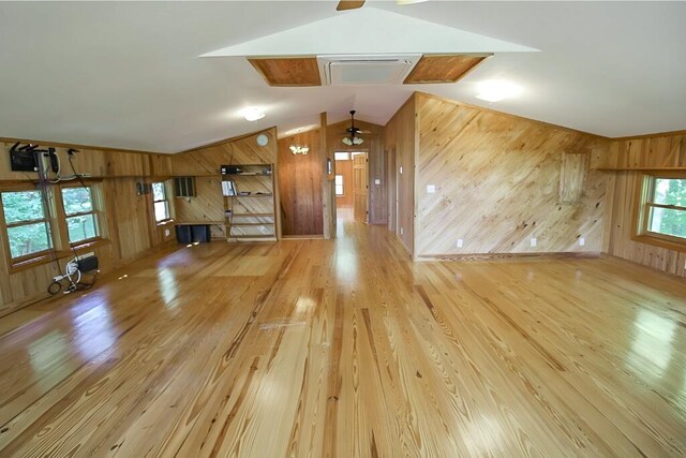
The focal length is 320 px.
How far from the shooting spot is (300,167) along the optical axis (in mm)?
9211

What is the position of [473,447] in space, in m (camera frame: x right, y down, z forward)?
(0.68, 1.15, 1.70)

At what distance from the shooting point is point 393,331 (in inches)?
115

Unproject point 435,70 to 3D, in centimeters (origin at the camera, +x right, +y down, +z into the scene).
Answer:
(102, -175, 357)

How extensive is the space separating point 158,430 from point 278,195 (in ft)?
19.0

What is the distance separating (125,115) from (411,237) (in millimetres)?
4415

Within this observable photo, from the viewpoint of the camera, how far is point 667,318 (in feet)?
10.3

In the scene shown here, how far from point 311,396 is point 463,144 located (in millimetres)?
4523

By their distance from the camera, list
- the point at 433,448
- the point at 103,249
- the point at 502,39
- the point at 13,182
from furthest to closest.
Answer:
the point at 103,249
the point at 13,182
the point at 502,39
the point at 433,448

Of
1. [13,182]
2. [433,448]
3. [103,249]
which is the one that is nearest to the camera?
[433,448]

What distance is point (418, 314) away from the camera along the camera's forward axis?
10.8 feet

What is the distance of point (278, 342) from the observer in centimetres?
279

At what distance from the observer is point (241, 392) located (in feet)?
7.10

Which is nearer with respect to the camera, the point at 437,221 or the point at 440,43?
the point at 440,43

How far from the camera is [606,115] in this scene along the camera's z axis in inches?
159

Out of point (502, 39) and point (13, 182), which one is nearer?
point (502, 39)

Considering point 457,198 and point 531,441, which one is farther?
point 457,198

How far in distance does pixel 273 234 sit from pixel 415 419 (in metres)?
5.97

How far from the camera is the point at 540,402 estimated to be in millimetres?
2025

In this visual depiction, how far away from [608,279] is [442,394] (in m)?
3.63

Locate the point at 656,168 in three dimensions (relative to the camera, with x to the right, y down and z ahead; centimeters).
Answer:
(431, -82, 444)

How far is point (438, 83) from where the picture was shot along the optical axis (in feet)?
13.5

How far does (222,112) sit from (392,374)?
13.7 ft
